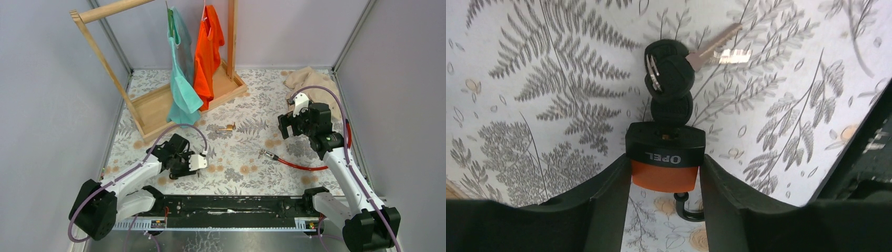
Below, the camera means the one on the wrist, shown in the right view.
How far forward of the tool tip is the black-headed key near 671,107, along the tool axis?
8 mm.
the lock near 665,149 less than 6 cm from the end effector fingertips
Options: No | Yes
Yes
